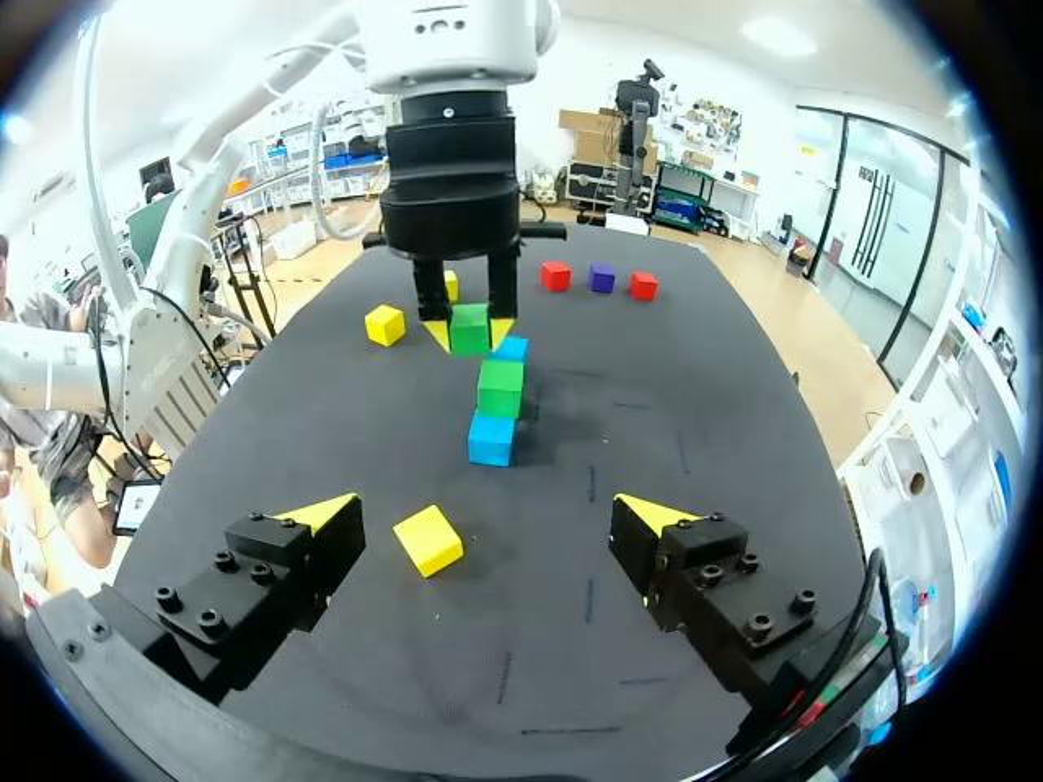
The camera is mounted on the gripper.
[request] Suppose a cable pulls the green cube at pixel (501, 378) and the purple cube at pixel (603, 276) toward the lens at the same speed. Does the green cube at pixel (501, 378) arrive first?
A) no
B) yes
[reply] B) yes
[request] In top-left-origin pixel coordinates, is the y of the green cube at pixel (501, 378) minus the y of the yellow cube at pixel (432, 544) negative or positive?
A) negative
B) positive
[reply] A) negative
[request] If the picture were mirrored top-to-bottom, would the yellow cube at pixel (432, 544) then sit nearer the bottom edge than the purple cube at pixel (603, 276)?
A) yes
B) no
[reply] B) no
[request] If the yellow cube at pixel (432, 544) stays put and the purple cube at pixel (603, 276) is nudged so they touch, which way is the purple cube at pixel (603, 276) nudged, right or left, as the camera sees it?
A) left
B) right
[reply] A) left
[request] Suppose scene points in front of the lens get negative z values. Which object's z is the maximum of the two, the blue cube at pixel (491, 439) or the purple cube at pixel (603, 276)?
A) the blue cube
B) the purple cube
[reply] A) the blue cube
